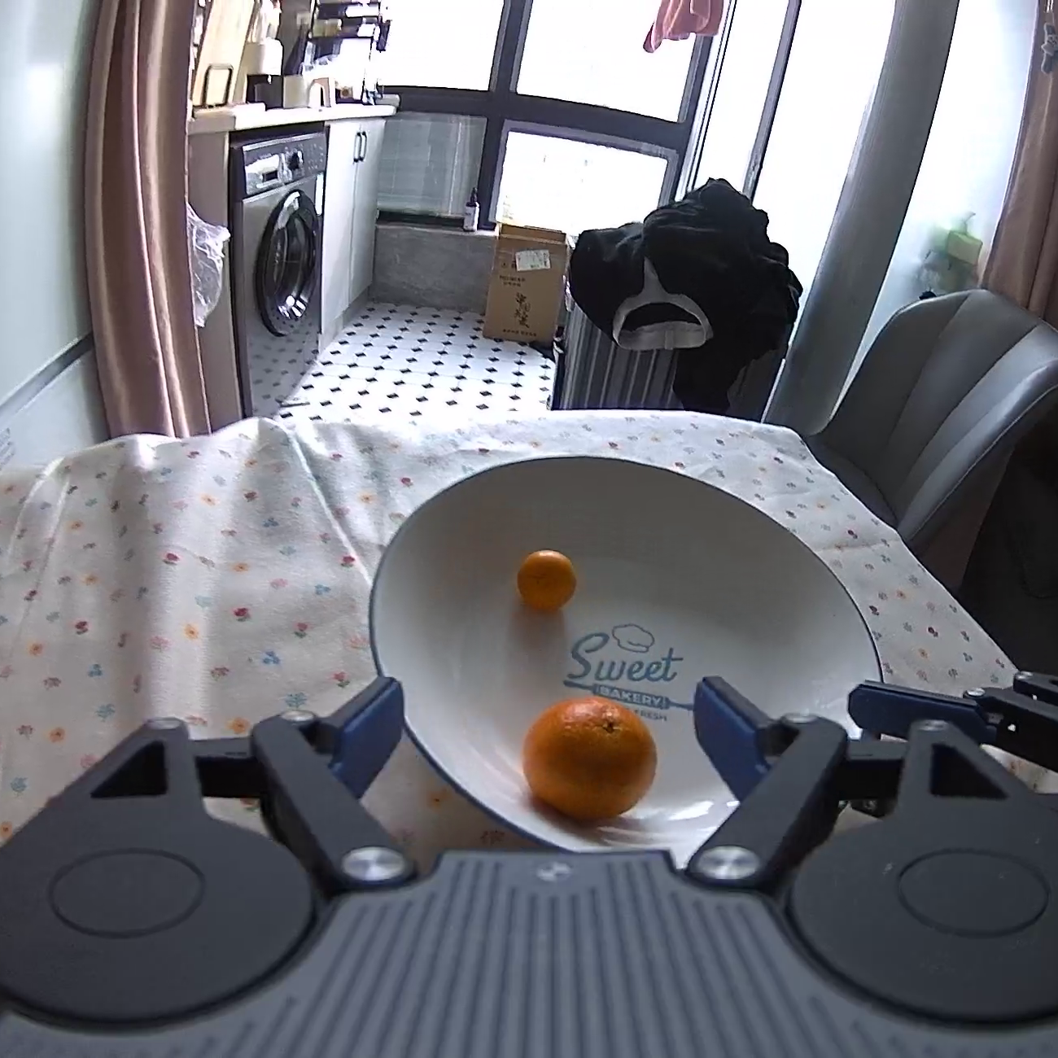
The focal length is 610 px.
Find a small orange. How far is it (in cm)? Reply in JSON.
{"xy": [545, 579], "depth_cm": 25.0}
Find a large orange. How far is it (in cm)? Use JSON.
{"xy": [590, 758], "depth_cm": 17.4}
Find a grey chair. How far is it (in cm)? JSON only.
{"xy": [950, 408], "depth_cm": 85.8}
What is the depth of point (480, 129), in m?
2.115
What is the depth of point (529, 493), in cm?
28.0
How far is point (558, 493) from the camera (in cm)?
28.6
